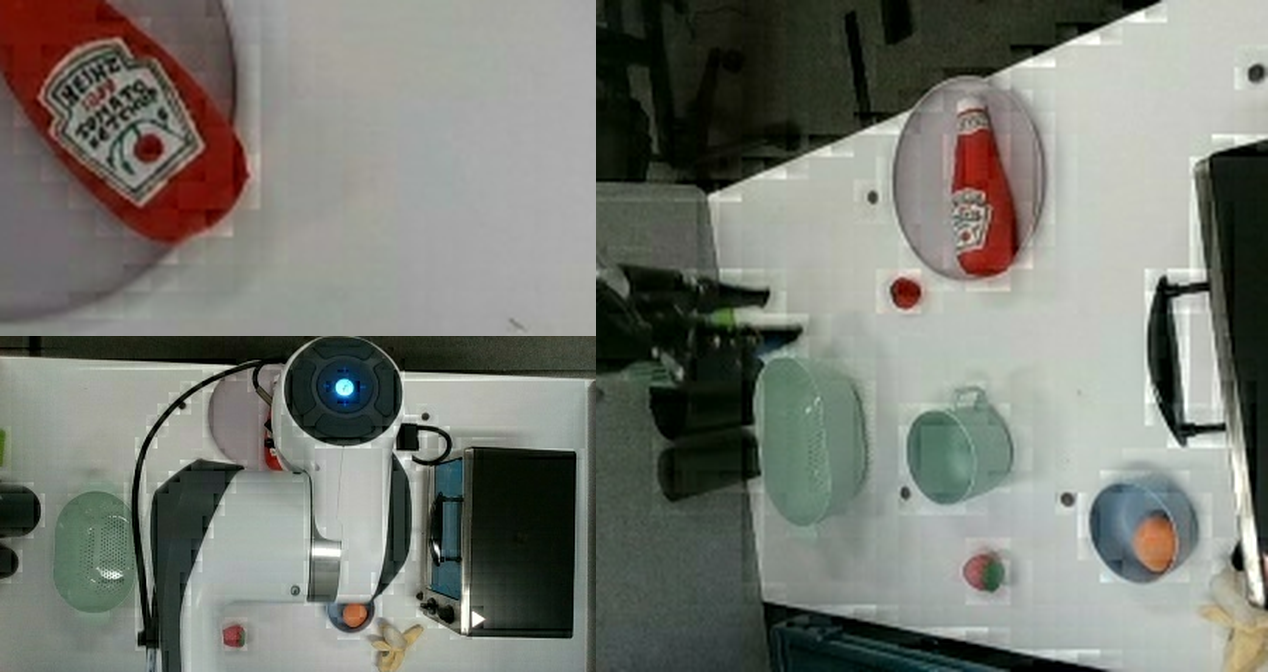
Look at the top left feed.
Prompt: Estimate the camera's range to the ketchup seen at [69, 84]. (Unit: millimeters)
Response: The ketchup seen at [69, 84] sits about 474 mm away.

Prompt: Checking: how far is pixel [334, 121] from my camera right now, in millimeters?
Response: The depth is 532 mm.

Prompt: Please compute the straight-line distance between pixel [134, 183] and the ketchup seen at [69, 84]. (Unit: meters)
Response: approx 0.053 m

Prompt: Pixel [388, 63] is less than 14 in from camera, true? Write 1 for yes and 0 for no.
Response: 0

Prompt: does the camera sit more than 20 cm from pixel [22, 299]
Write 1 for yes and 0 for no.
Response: 1

